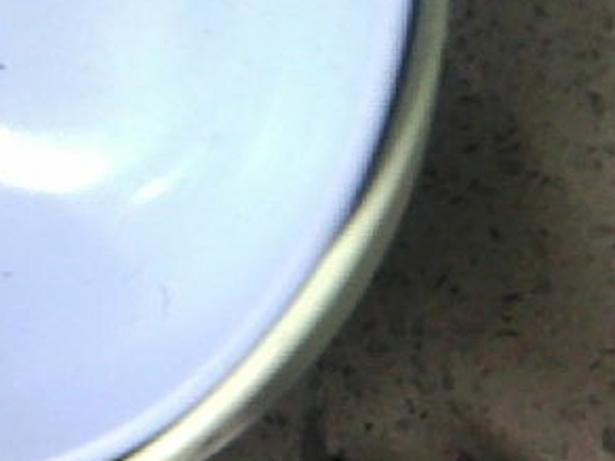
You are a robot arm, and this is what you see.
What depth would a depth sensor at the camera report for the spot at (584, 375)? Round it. 6 in
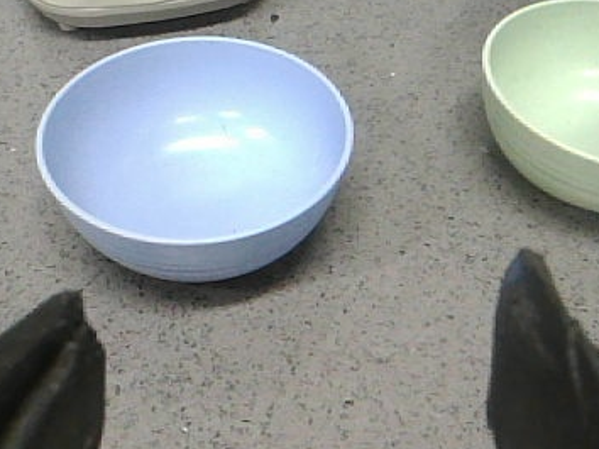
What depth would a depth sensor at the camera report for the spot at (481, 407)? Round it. 13 in
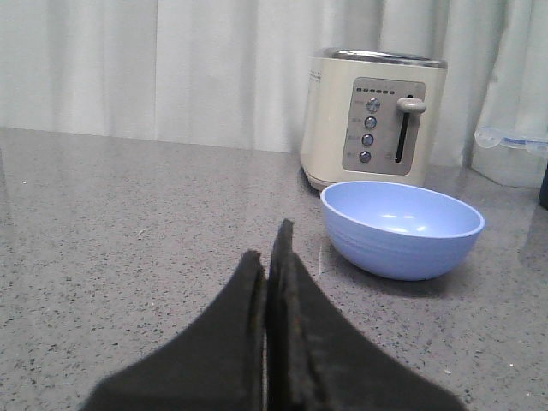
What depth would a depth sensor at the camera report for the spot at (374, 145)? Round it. 20 in
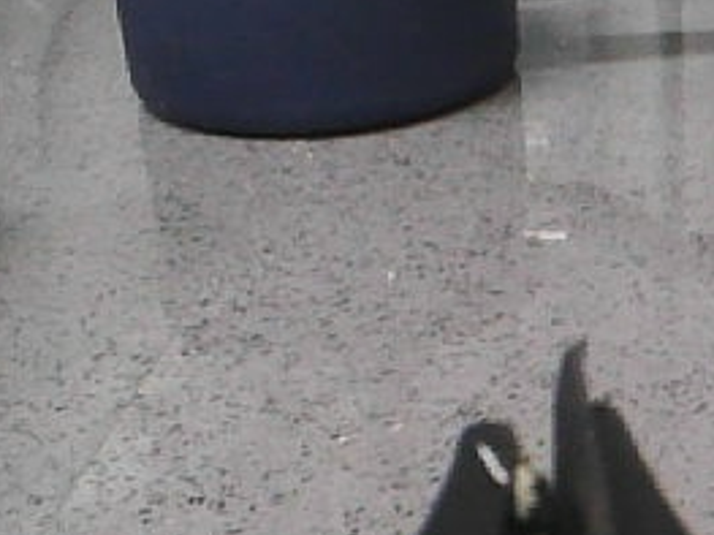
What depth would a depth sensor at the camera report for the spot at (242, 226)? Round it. 17 in
